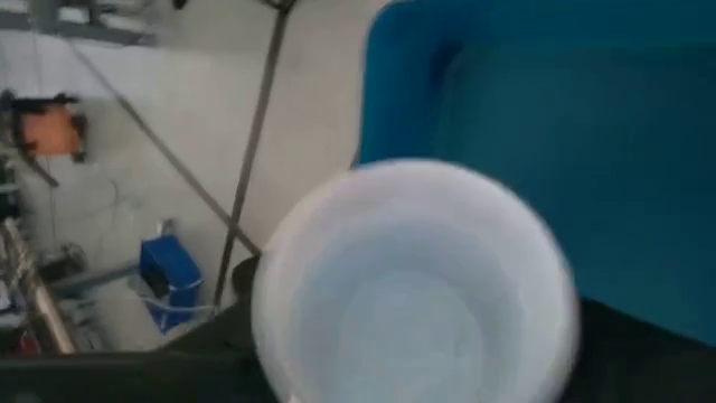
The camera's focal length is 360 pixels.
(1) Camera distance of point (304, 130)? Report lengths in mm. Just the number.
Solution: 1458
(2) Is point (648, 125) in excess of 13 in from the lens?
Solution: No.
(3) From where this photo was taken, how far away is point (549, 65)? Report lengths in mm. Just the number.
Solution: 165
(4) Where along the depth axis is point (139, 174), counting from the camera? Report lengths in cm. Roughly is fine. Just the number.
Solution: 248
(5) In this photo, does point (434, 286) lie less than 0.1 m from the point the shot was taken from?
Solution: Yes.
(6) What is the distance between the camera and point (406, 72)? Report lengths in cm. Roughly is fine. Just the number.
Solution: 16
